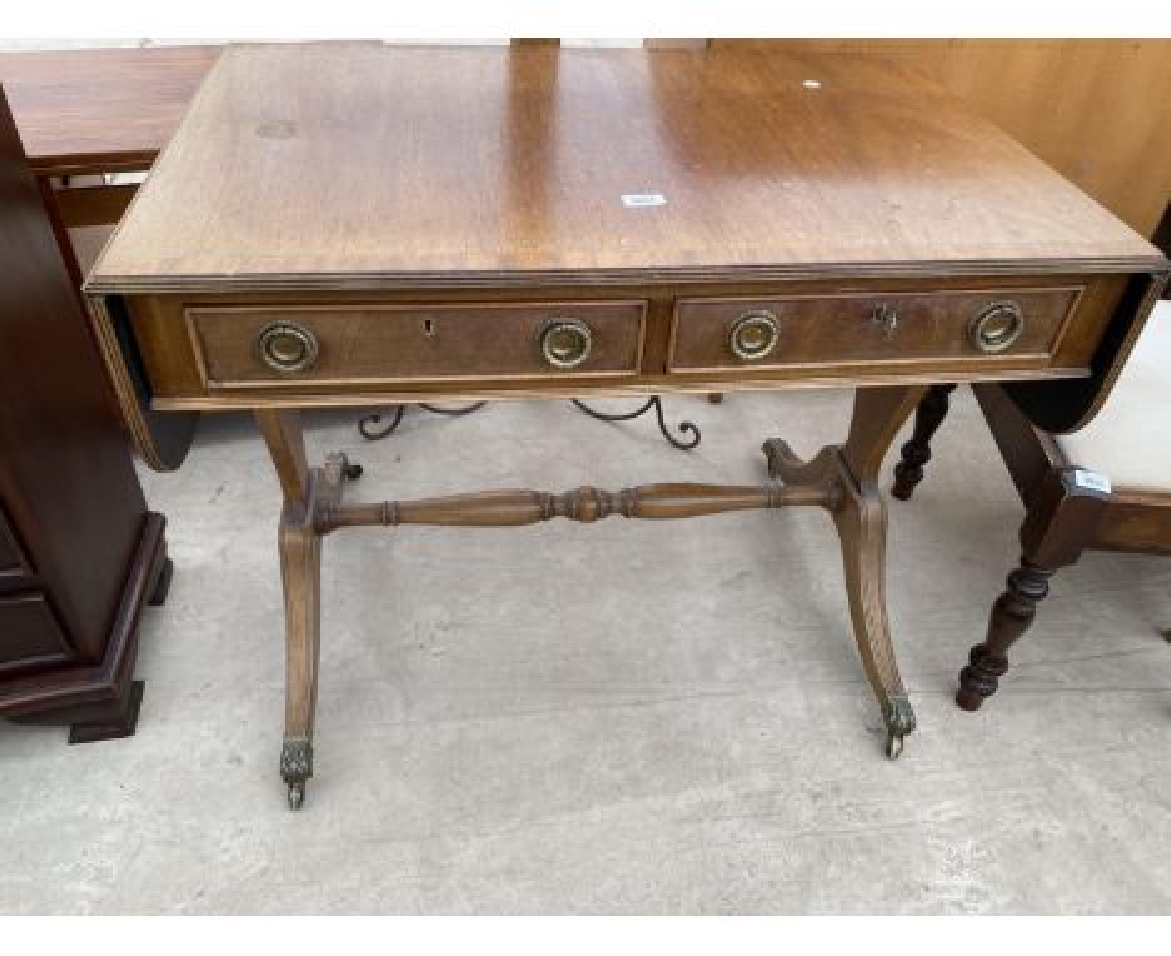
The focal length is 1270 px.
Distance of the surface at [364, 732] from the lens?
141.0 cm
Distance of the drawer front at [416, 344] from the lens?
101.3 cm
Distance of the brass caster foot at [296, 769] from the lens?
130.6 cm
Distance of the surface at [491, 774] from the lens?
137.3 cm
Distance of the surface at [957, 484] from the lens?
182.6 cm
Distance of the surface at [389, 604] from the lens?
157.1 cm
